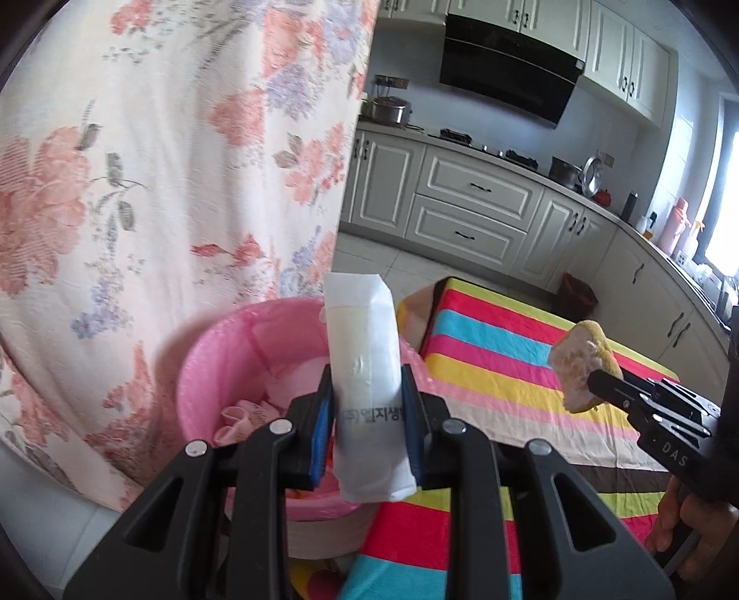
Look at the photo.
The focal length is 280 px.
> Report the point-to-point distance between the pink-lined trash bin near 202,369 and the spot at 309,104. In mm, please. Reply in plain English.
The spot at 309,104 lies at a distance from the pink-lined trash bin near 202,369 of about 372 mm.
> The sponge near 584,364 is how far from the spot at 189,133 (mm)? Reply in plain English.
The sponge near 584,364 lies at a distance from the spot at 189,133 of about 383 mm.
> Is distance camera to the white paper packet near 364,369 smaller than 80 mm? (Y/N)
N
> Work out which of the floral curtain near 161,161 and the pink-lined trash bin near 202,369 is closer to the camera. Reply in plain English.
Between the floral curtain near 161,161 and the pink-lined trash bin near 202,369, the one more in the foreground is the floral curtain.
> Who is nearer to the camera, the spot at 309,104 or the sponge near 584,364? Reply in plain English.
Comparing how far the spot at 309,104 and the sponge near 584,364 are from the camera, the nearer is the sponge near 584,364.
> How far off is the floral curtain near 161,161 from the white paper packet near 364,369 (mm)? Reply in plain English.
Measured point to point, the white paper packet near 364,369 and the floral curtain near 161,161 are 248 mm apart.
